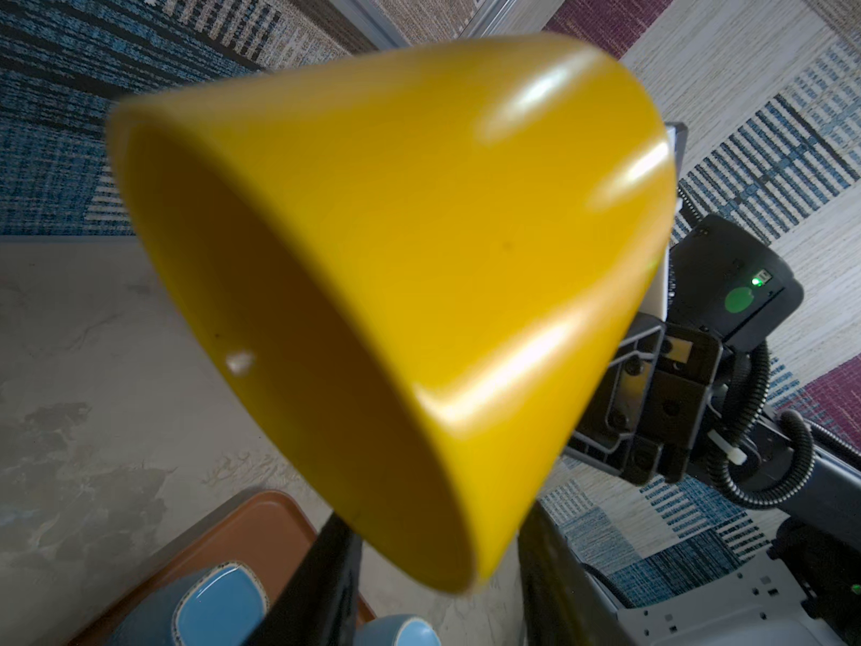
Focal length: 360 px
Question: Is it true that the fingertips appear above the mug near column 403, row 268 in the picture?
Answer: No.

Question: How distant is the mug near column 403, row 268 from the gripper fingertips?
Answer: 77 mm from the fingertips.

